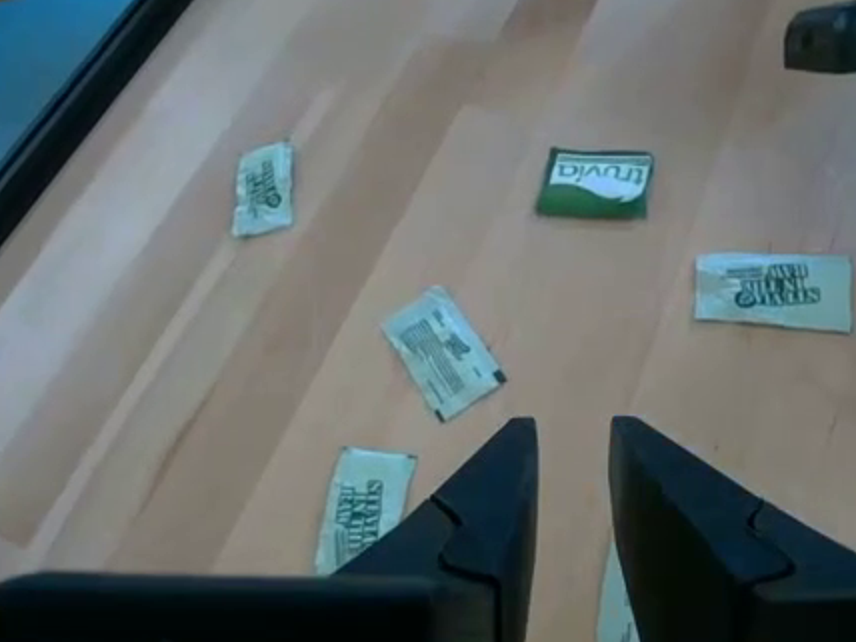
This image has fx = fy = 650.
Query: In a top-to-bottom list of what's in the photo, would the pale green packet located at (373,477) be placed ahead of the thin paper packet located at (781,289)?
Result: no
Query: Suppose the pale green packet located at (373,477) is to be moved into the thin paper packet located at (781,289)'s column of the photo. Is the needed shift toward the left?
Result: no
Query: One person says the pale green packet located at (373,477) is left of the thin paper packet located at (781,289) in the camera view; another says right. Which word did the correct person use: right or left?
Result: left
